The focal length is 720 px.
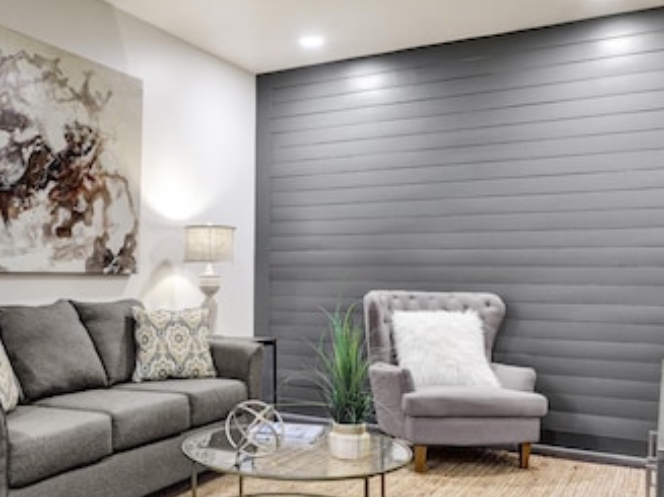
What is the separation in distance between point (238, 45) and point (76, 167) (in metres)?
1.74

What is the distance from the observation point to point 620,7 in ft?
15.4

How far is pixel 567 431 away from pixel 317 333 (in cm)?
183

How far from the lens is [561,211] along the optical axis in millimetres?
4910

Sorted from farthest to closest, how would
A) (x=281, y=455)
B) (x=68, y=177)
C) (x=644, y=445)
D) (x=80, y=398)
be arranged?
1. (x=644, y=445)
2. (x=68, y=177)
3. (x=80, y=398)
4. (x=281, y=455)

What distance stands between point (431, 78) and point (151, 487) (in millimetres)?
3439

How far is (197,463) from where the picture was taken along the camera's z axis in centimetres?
267

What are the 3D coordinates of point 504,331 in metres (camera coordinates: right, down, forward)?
(1.11, 0.56, 5.00)

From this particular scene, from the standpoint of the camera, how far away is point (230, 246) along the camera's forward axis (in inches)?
191

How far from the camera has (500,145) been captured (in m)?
5.09

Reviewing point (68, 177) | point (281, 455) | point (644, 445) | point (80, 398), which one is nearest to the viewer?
point (281, 455)

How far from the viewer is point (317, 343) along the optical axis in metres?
5.56

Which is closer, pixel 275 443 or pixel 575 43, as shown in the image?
pixel 275 443

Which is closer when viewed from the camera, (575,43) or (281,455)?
(281,455)

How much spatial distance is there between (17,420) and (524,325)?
3.33 m

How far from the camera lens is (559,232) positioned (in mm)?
4906

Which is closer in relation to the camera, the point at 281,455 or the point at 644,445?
the point at 281,455

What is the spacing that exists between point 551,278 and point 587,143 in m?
0.87

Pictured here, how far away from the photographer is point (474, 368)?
4.48 metres

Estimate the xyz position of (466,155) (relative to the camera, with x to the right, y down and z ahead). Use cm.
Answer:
(88, -63, 517)

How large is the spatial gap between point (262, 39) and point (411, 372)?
8.11 ft

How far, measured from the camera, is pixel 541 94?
5.00 metres

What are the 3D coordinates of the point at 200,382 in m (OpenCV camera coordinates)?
(-0.73, 0.75, 3.93)
